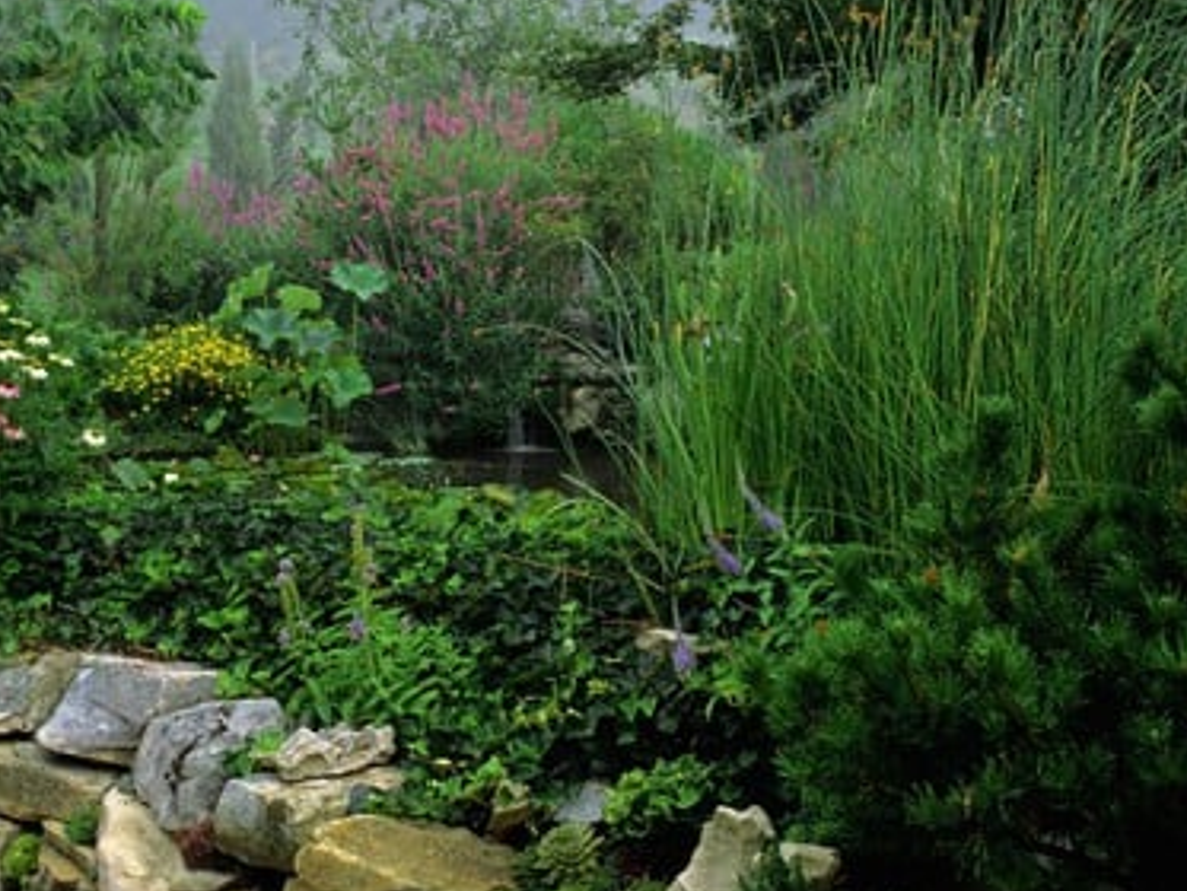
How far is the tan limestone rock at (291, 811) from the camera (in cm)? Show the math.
Endpoints: (217, 799), (397, 789)
Real size ≈ 37.6 cm
Size in pixels = √((397 - 217)² + (799 - 789)²) = 180 px
Focal length ≈ 1750 px
Distance from the camera = focal length × real size / size in pixels = 1750 × 37.6 / 180 = 365.6 cm
